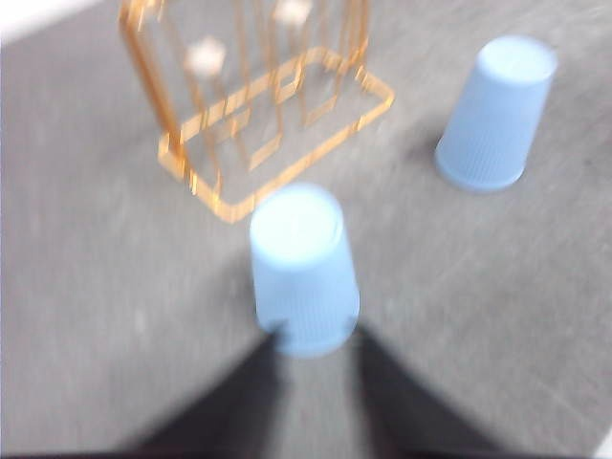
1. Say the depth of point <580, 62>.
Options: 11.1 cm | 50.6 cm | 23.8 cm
50.6 cm
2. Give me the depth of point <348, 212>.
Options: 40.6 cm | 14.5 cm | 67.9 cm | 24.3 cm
40.6 cm
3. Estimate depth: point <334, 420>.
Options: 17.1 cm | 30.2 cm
30.2 cm
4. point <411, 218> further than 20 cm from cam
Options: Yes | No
Yes
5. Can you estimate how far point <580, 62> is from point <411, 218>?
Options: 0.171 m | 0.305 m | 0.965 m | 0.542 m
0.305 m
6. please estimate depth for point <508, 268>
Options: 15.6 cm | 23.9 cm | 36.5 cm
36.5 cm
